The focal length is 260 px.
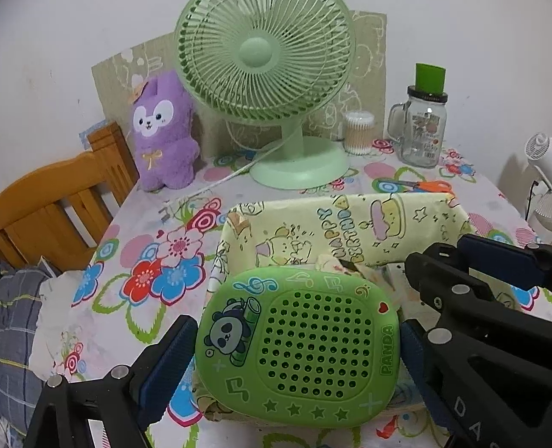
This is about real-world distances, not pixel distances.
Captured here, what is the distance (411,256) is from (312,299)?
0.177ft

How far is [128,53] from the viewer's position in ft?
1.23

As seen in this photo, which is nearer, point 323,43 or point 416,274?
point 416,274

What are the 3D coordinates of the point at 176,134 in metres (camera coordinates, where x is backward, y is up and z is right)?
(-0.417, 0.159, -0.176)

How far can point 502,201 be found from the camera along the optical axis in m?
0.32

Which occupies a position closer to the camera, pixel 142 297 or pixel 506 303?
pixel 506 303

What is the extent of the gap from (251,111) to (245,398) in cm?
30.0

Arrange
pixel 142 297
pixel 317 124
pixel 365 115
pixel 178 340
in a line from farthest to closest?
pixel 317 124 → pixel 365 115 → pixel 142 297 → pixel 178 340

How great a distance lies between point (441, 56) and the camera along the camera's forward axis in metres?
0.39

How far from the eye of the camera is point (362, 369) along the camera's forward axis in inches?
3.52

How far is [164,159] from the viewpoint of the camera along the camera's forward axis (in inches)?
16.59

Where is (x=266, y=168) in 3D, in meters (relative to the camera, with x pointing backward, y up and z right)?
(-0.424, 0.092, -0.016)

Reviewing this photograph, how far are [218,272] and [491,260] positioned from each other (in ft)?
0.52

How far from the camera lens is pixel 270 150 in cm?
42.4

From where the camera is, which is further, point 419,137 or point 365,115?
point 365,115

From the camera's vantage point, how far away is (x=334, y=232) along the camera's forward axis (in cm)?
21.7

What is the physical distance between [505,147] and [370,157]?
49.6 centimetres

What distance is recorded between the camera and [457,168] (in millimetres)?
404

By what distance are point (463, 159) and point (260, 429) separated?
575 millimetres

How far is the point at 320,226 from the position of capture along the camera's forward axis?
21.4 cm

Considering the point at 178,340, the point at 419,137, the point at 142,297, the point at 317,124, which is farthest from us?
the point at 317,124

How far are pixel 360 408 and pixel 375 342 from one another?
3.0cm

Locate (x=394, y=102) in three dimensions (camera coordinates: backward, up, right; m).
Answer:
(-0.473, 0.265, 0.245)
